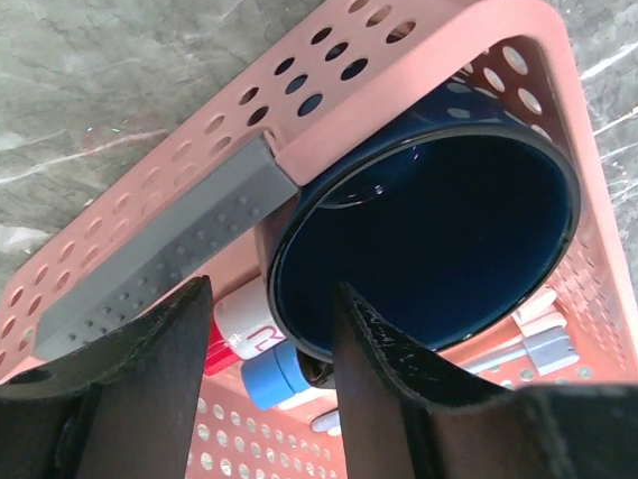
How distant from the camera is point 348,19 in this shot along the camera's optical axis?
0.467 feet

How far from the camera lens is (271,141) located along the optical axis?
111 millimetres

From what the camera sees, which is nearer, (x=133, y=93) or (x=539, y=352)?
(x=133, y=93)

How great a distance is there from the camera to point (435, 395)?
0.217 feet

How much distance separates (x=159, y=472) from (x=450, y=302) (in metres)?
0.110

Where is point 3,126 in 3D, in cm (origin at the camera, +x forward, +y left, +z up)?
(15.8, 10.8, 3.9)

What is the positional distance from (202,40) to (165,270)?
89mm

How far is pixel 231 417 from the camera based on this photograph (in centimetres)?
28.2

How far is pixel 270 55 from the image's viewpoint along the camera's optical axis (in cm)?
16.4

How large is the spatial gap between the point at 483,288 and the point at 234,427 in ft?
0.581

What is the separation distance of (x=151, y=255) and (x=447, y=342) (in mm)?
103

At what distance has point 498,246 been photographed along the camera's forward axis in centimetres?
16.2

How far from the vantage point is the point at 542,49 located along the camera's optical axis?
10.6cm

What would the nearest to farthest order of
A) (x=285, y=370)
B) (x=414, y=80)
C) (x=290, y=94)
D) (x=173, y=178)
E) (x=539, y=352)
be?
(x=414, y=80) → (x=290, y=94) → (x=173, y=178) → (x=285, y=370) → (x=539, y=352)

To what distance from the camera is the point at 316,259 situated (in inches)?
7.17

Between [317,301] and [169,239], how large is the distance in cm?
6.3

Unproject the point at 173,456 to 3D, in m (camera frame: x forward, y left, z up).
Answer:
(0.105, 0.032, -0.047)

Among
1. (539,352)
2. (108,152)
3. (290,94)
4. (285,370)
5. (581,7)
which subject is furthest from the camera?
(539,352)

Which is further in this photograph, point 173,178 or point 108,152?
point 108,152

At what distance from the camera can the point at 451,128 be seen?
106 mm

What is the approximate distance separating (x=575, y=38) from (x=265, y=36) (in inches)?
5.36

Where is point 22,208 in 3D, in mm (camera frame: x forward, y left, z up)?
(180, 115, 12)

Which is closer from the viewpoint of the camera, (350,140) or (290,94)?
(350,140)
